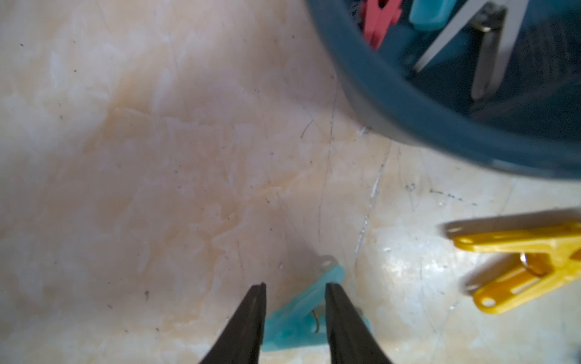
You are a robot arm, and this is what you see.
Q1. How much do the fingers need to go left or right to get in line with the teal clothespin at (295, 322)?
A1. right by 0.001m

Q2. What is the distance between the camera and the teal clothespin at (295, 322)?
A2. 0.110m

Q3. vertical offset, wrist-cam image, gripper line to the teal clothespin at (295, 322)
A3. down by 0.026m

